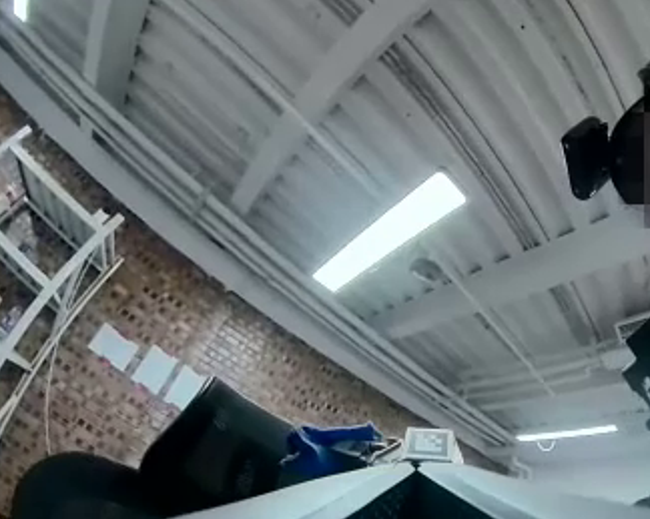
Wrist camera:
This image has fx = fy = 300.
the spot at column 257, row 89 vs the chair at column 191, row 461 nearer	the chair at column 191, row 461
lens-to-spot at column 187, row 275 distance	8.2 feet
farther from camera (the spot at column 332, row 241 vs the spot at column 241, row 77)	the spot at column 332, row 241
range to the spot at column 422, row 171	6.1 feet
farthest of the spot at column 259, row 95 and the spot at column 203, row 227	the spot at column 203, row 227
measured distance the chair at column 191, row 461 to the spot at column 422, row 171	6.3 feet
